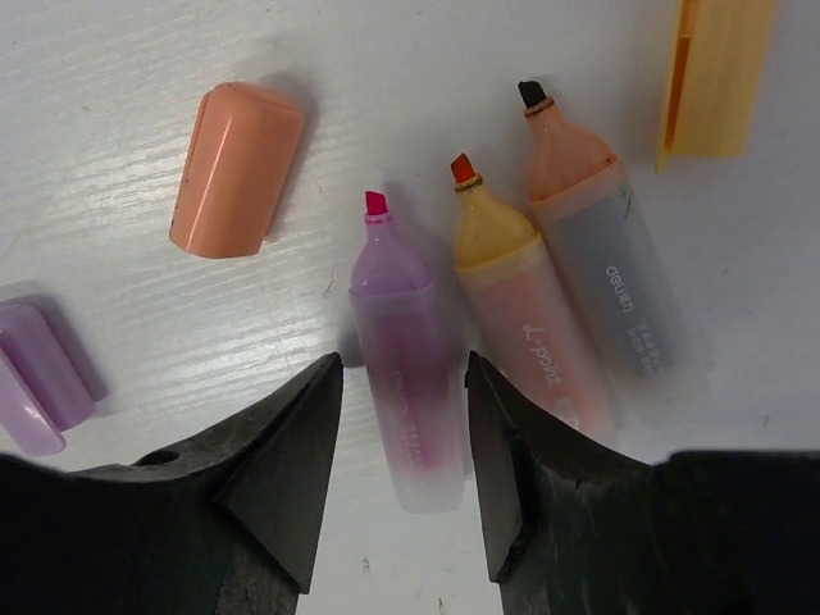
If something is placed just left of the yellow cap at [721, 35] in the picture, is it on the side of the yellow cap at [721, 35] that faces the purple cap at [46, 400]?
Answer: Yes.
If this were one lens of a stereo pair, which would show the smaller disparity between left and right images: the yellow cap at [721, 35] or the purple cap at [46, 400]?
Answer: The purple cap.
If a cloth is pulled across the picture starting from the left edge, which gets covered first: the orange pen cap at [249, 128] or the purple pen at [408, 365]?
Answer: The orange pen cap.
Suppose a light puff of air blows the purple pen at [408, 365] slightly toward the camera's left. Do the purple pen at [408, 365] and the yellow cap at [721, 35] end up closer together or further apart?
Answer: Further apart.
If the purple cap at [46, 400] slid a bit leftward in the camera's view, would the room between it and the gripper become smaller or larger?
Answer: Larger.
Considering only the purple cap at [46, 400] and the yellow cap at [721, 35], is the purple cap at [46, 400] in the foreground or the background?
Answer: The background.
